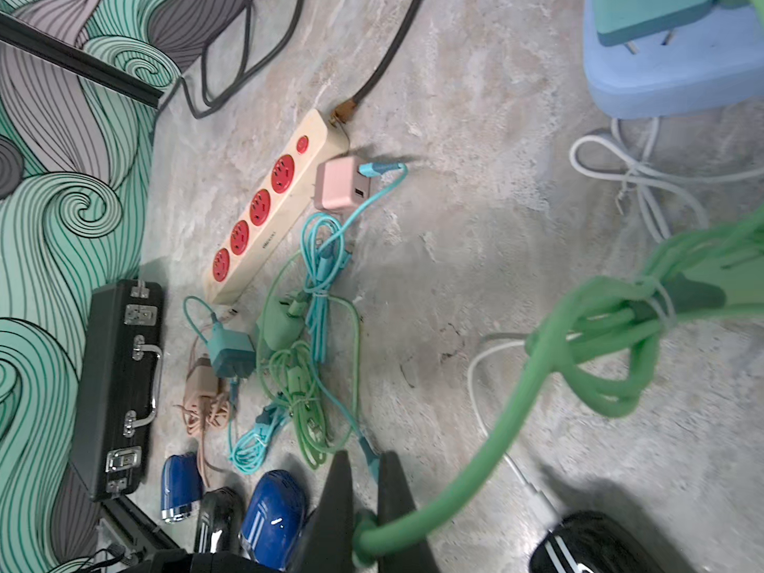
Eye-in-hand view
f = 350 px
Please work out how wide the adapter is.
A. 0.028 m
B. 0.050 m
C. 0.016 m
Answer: B.
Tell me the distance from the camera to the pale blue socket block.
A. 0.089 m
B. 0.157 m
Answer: B.
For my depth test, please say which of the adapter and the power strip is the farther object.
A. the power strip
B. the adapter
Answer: A.
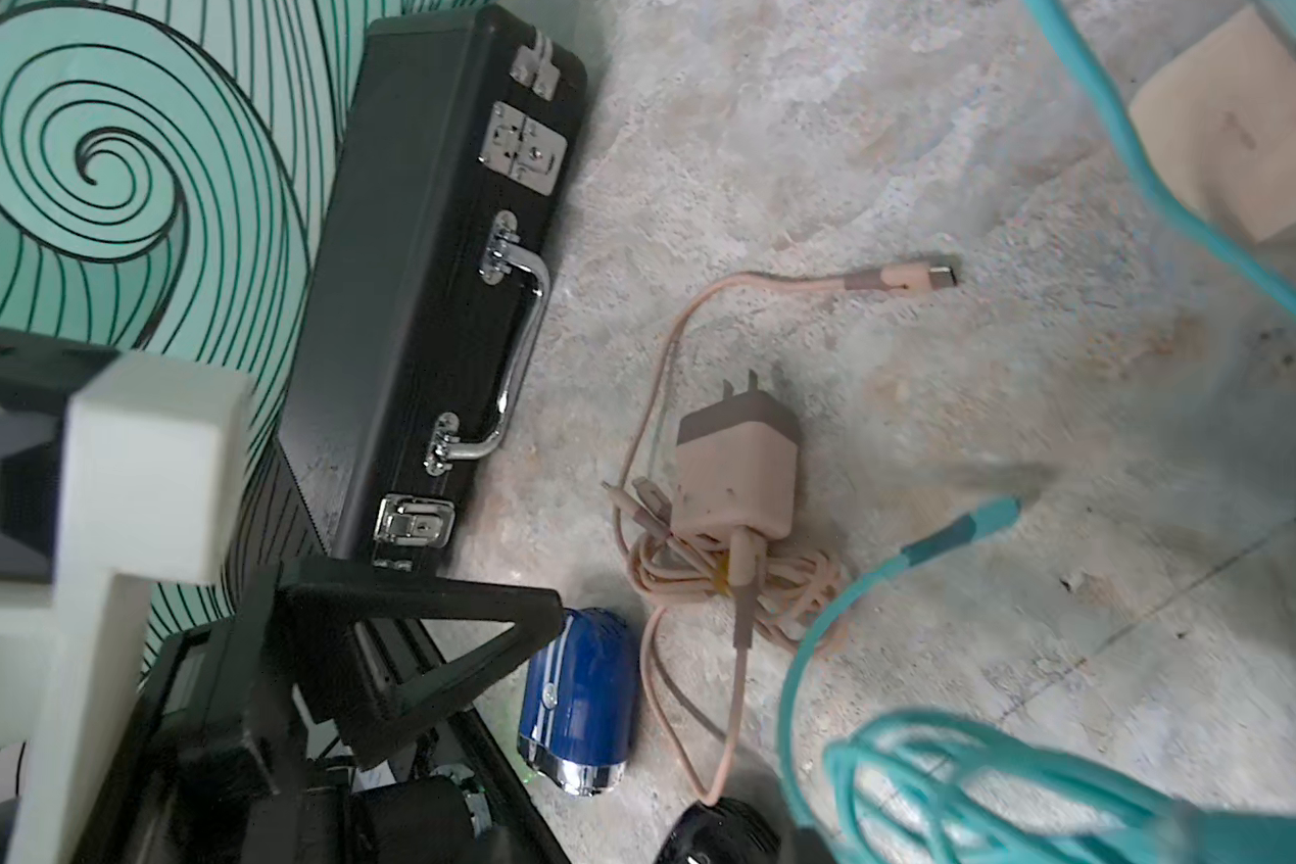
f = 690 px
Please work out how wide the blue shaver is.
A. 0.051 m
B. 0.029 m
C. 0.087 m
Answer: A.
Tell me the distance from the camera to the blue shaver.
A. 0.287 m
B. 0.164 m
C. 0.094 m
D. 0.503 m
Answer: A.
